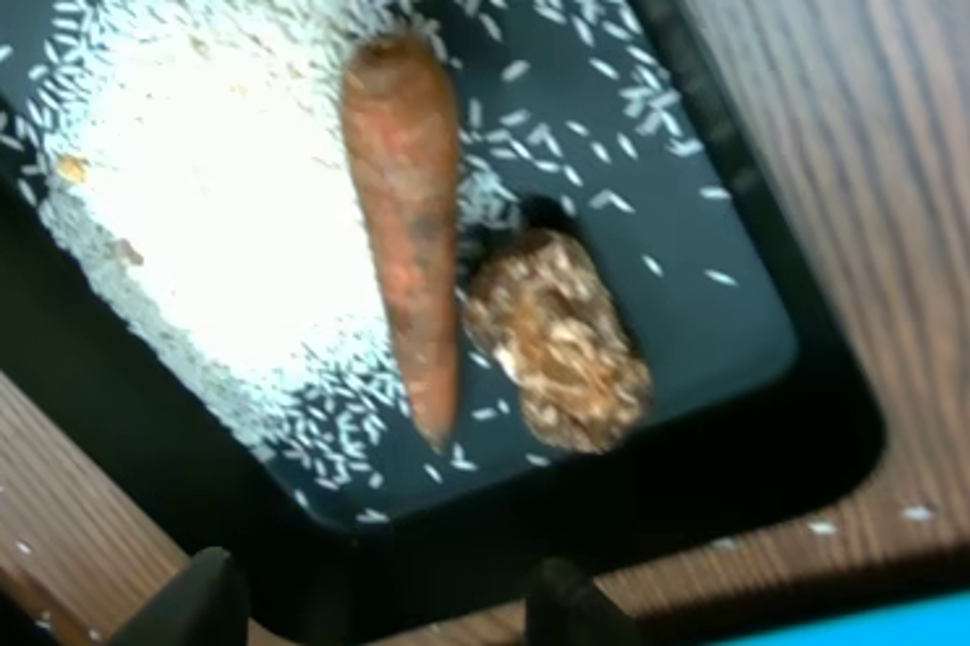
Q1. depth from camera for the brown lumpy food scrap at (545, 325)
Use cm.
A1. 22.0 centimeters

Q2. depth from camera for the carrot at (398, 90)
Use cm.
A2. 17.8 centimeters

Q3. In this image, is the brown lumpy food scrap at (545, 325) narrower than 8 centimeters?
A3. yes

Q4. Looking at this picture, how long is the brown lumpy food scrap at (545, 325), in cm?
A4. 6.2 centimeters

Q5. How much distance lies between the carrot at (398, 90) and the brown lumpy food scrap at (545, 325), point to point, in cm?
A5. 7.6 centimeters

